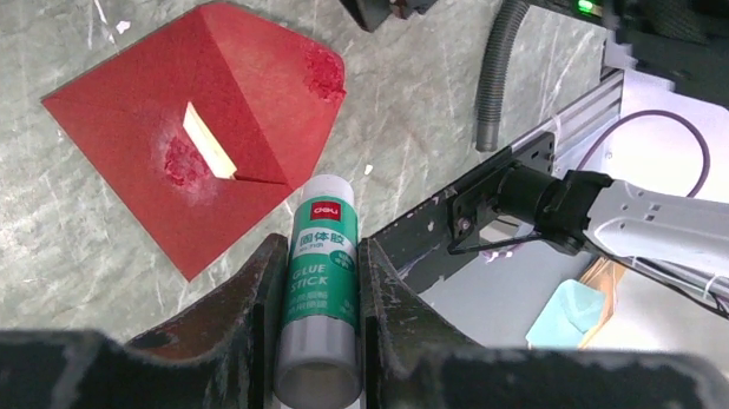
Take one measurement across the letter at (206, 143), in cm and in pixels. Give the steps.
Real size ≈ 6.0 cm
Edges: (185, 111), (230, 178)
Size in the image = √((230 − 185)² + (178 − 111)²) = 81 px
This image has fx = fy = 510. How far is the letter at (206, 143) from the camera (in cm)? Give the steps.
Depth = focal length × real size / size in the image = 510 × 6.0 / 81 = 37.8 cm
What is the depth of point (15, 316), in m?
0.320
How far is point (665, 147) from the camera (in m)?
0.752
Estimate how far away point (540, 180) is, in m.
0.584
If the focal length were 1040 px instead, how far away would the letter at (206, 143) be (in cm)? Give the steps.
Depth = focal length × real size / size in the image = 1040 × 6.0 / 81 = 77.0 cm
